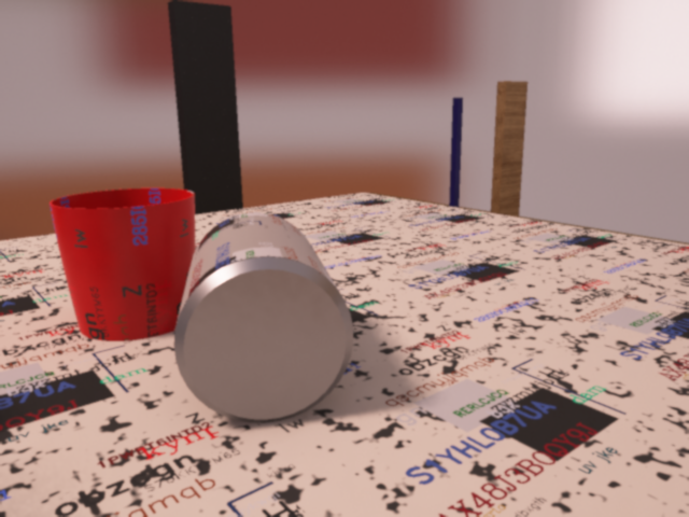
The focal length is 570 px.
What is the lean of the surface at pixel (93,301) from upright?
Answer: 5 deg
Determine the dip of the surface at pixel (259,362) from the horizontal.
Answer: 90 deg
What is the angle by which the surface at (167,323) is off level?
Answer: 84 deg
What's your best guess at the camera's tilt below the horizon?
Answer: 15 deg
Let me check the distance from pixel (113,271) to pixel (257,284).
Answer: 5in
